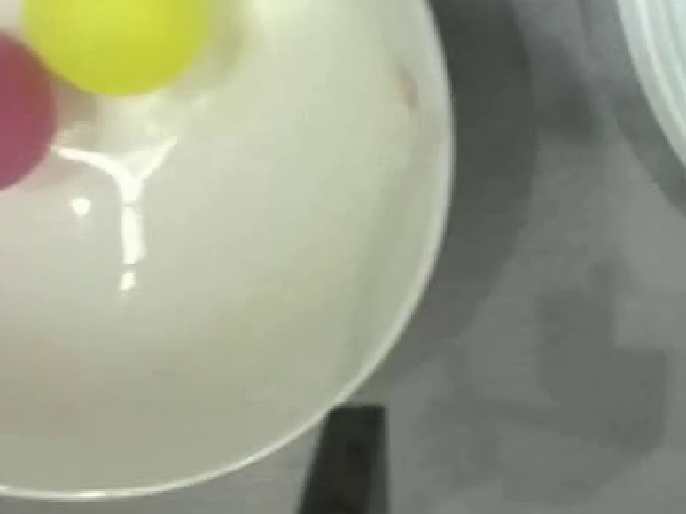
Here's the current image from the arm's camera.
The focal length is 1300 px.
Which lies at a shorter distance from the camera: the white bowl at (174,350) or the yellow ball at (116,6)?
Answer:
yellow ball
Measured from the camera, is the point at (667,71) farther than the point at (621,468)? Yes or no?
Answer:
No
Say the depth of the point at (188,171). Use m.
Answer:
0.336
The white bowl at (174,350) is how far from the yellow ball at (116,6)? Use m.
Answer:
0.089
